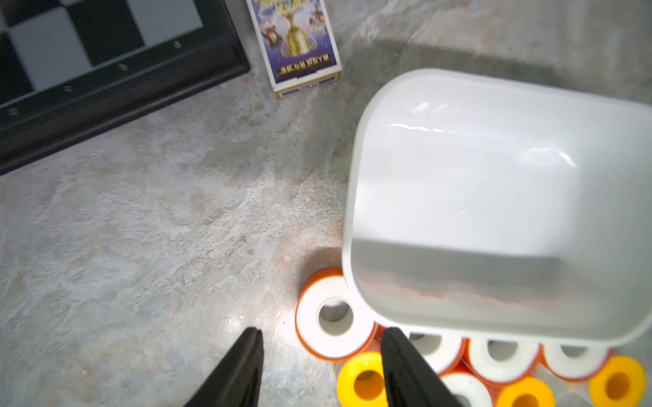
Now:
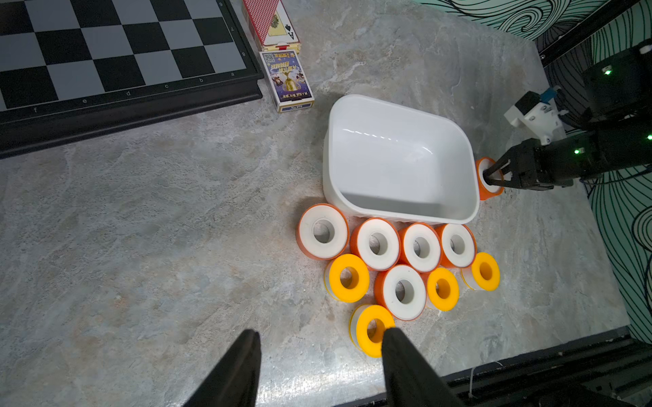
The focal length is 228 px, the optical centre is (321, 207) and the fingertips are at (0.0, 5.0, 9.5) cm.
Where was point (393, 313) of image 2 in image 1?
out of view
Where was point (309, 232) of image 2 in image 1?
[313, 319]
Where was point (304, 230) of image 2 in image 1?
[304, 319]
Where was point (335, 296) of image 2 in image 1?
[343, 404]
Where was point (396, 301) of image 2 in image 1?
out of view
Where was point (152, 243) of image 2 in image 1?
[111, 312]
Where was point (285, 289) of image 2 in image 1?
[280, 376]
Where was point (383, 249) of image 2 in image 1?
[432, 346]
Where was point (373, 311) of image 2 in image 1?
out of view
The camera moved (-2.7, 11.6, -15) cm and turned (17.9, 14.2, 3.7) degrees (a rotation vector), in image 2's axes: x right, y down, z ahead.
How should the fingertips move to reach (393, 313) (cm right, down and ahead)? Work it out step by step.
Match in image 1: out of view, so can't triangulate
Estimated depth ≈ 30.8 cm
Right of the camera ≈ 9.7 cm
Down from the camera ≈ 13.5 cm
Offset = (right, down, depth) − fingertips = (9.7, 13.5, 30.8) − (0.0, 5.0, 9.5) = (9.7, 8.5, 21.3) cm
Between the fingers? no
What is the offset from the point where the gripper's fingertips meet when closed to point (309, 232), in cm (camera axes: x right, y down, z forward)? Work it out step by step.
Match in image 1: (313, 319)
Lens distortion: small
Corrected for the turn = (313, 319) rotated by (-17.9, -14.2, -3.7) degrees = (257, 439)
Parallax in y = 439 − 232 = 207 px
Pixels from centre = 439 − 207 = 232 px
Depth = (focal length × move down − pixels from centre × move ahead) ÷ parallax = (228 × 11.6 − 232 × (-15)) ÷ 207 = (2644.8 − (-3480)) ÷ 207 = 6124.8 ÷ 207 = 29.6 cm
Right of the camera ≈ -1.6 cm
Down from the camera ≈ 3.1 cm
Offset = (right, down, depth) − fingertips = (-1.6, 3.1, 29.6) − (0.0, 5.0, 9.5) = (-1.6, -1.9, 20.1) cm
Between the fingers? no
